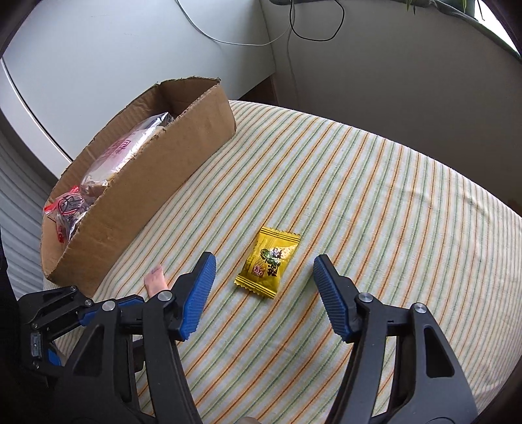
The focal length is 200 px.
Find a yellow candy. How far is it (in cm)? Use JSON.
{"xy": [260, 276], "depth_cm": 11.8}
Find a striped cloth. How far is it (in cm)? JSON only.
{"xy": [399, 222], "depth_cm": 12.1}
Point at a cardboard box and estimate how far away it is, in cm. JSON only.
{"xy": [204, 125], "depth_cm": 16.7}
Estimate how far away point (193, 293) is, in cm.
8.1
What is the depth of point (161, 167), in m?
0.152
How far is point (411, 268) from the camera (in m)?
0.103
